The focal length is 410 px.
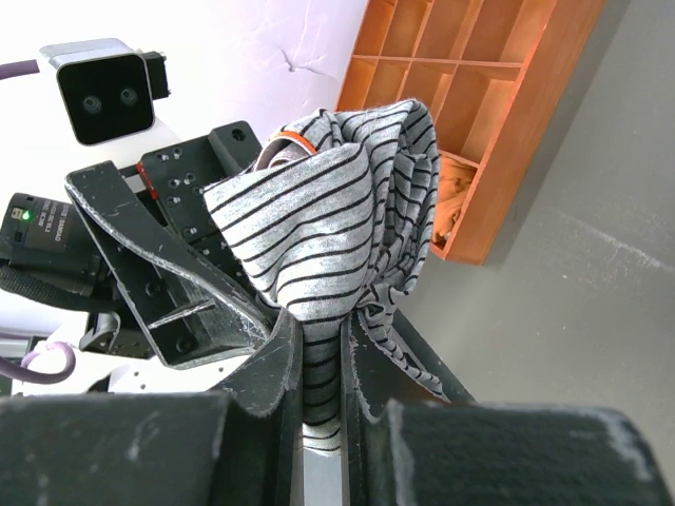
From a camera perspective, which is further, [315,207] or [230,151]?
[230,151]

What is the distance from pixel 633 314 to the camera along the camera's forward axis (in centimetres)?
27.8

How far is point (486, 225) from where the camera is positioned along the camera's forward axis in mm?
376

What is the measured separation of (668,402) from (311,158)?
0.281m

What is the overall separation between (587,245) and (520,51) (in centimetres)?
20.4

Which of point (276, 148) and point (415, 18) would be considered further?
point (415, 18)

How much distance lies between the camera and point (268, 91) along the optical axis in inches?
25.21

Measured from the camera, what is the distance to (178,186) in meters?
0.210

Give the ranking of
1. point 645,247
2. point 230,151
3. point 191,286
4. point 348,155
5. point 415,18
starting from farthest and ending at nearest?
point 415,18 → point 645,247 → point 230,151 → point 191,286 → point 348,155

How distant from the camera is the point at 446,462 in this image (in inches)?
1.22

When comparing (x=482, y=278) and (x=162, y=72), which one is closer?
(x=162, y=72)

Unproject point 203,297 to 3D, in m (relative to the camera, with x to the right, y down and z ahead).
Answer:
(-0.057, 0.017, 0.174)

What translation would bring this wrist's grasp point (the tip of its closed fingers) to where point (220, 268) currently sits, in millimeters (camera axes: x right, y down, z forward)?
(-56, -14, 63)

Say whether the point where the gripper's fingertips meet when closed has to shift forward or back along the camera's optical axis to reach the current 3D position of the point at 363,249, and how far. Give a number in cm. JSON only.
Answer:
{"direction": "back", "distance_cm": 3.0}

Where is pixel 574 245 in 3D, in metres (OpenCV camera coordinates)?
(0.186, -0.009, 0.321)

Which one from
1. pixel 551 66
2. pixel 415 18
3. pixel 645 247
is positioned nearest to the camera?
pixel 645 247

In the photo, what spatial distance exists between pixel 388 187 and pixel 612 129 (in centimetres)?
27.3

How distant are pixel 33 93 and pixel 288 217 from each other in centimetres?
60.8

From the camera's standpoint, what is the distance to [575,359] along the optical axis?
30.8 centimetres

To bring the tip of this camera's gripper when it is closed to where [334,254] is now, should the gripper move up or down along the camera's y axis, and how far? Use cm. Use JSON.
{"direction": "up", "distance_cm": 2.1}

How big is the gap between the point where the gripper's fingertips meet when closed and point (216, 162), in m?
0.120

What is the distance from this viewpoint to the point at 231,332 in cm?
16.7

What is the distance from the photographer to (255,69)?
2.028ft

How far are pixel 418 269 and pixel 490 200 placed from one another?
0.832 feet

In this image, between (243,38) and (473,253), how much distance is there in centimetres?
45.7

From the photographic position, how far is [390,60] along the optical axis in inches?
20.06

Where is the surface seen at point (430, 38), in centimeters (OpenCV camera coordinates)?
(10.6, -24.9, 46.8)
